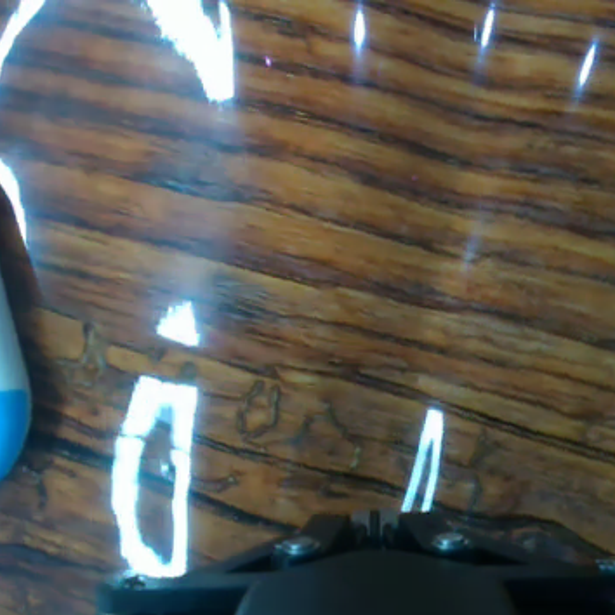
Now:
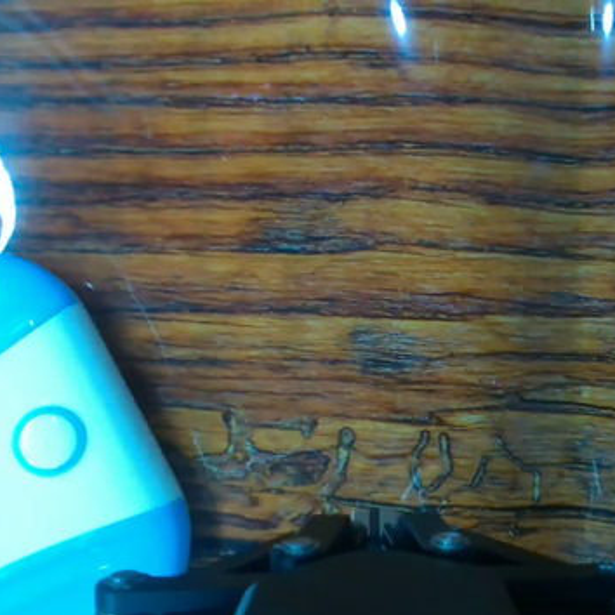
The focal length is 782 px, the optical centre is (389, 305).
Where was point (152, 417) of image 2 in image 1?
[18, 313]
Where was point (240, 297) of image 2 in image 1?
[122, 222]
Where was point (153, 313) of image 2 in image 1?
[42, 218]
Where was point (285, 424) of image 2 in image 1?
[137, 347]
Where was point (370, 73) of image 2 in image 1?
[280, 39]
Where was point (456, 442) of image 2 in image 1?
[285, 397]
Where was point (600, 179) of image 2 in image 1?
[474, 183]
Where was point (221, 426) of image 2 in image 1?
[79, 335]
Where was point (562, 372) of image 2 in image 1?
[402, 356]
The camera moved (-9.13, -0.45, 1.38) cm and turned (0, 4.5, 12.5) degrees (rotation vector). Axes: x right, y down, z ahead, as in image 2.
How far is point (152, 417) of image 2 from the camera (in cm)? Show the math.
Match in image 1: (18, 313)
Lens distortion: small
Without the rotation = (18, 313) rotated by (0, -4.5, -12.5) degrees = (-49, 404)
Shift in x = -49 - 152 = -201 px
Pixels from centre = -49 - 389 = -438 px
Depth = (focal length * move right - pixels from centre * move ahead) / shift = (782 * (-9.13) - (-438) * 1.38) / (-201) = (-7139.66 - (-604.44)) / (-201) = -6535.22 / (-201) = 32.5 cm
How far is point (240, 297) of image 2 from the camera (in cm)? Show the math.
Match in image 1: (122, 222)
Lens distortion: small
Without the rotation = (122, 222) rotated by (0, -4.5, -12.5) degrees = (40, 288)
Shift in x = 40 - 240 = -200 px
Pixels from centre = 40 - 389 = -349 px
Depth = (focal length * move right - pixels from centre * move ahead) / shift = (782 * (-9.13) - (-349) * 1.38) / (-200) = (-7139.66 - (-481.62)) / (-200) = -6658.04 / (-200) = 33.3 cm
